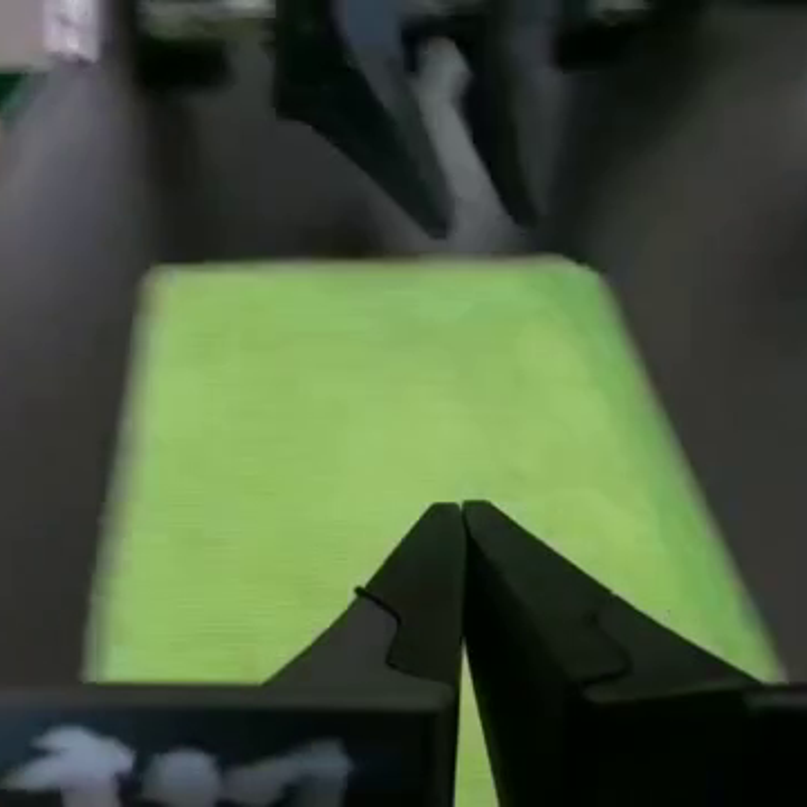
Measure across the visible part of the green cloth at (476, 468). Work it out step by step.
True size ≈ 16.5 cm
Edge pixels: (116, 470), (683, 468)
Apparent size = √((683 − 116)² + (470 − 468)²) = 567 px
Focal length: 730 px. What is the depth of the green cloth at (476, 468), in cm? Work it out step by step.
Depth = focal length × true size / apparent size = 730 × 16.5 / 567 = 21.2 cm
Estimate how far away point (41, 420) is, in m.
0.222
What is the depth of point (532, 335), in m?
0.248
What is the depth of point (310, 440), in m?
0.217
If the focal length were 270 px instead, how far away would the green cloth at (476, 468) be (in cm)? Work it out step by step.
Depth = focal length × true size / apparent size = 270 × 16.5 / 567 = 7.9 cm
